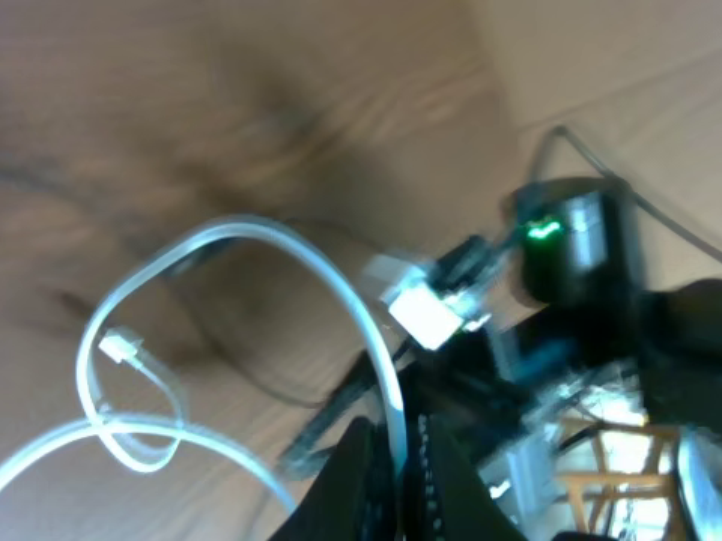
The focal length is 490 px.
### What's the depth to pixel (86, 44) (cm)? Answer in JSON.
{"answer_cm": 32.3}

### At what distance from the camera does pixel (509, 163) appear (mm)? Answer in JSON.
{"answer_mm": 766}

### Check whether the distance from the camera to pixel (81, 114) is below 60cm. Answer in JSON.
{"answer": true}

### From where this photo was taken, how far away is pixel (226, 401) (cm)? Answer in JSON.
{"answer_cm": 34.5}

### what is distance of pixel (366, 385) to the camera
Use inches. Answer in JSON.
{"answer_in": 10.8}

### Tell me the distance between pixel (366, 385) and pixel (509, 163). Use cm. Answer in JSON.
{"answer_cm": 59.4}

